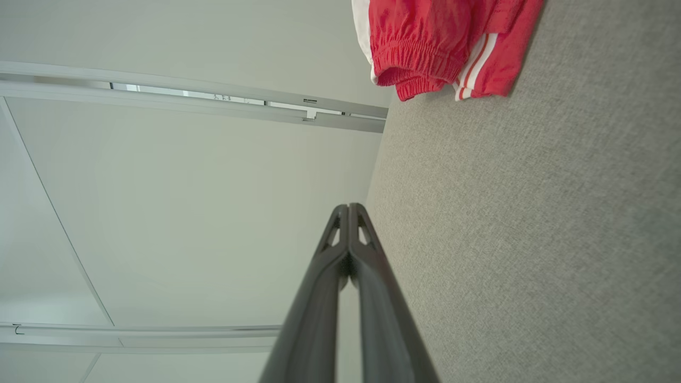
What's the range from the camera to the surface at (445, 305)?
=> 0.234 metres.
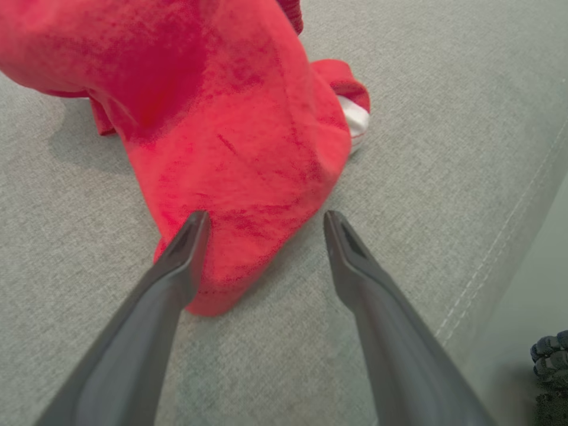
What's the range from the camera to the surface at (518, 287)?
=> 0.156 metres.
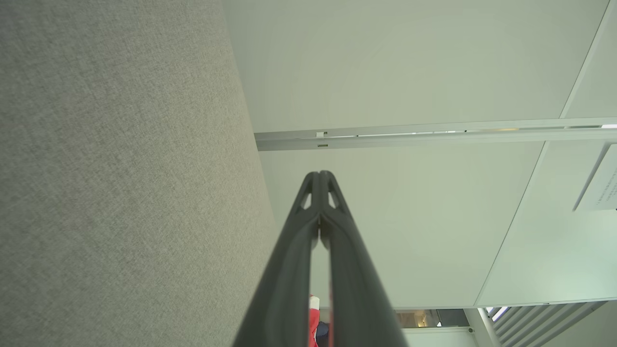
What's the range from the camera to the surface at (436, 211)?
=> 0.855 metres.
